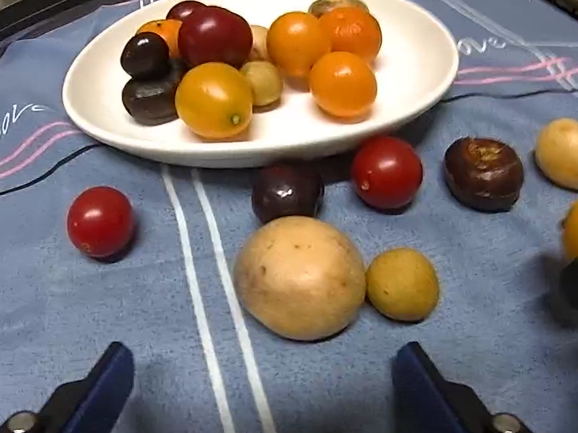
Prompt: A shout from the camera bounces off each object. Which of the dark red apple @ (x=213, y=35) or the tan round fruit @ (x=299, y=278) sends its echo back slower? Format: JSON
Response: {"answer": "the dark red apple"}

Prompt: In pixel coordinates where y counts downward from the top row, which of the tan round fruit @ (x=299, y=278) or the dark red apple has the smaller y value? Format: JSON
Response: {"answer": "the dark red apple"}

